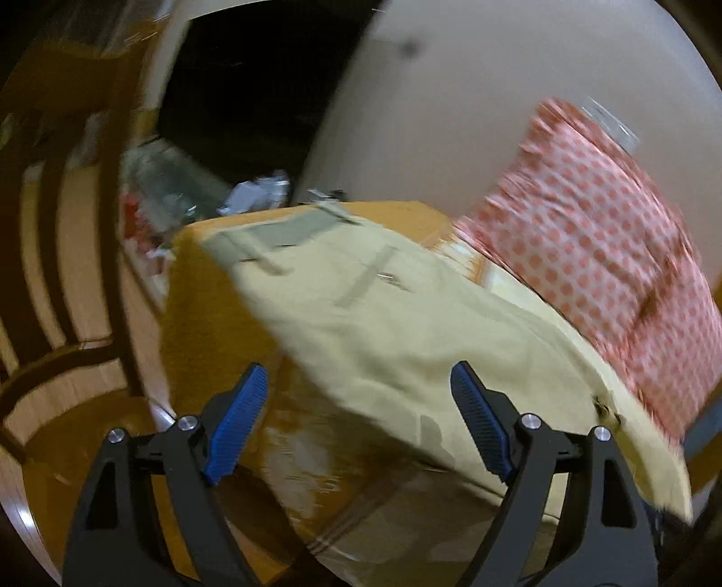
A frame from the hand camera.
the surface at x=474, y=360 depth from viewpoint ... 7 inches
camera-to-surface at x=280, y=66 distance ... 21 inches
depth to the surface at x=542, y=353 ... 10 inches
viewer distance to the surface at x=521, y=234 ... 19 inches
